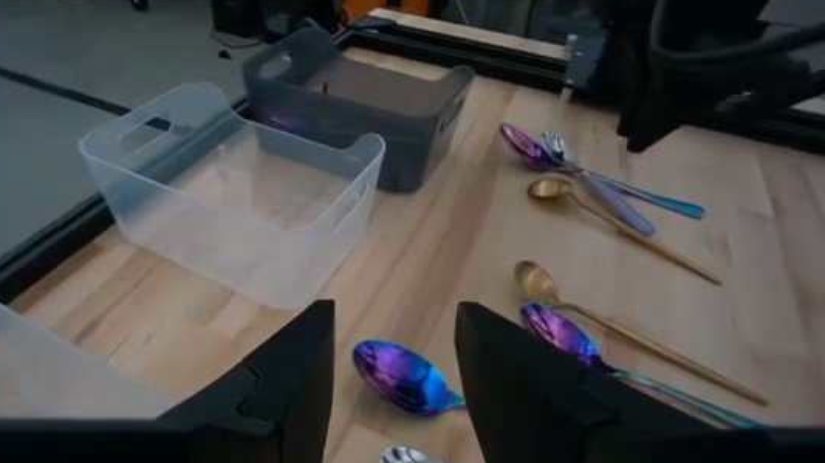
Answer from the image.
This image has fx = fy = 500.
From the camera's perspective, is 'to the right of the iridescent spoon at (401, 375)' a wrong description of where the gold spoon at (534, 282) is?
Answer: no
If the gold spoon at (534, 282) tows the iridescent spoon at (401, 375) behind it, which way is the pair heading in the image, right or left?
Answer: right
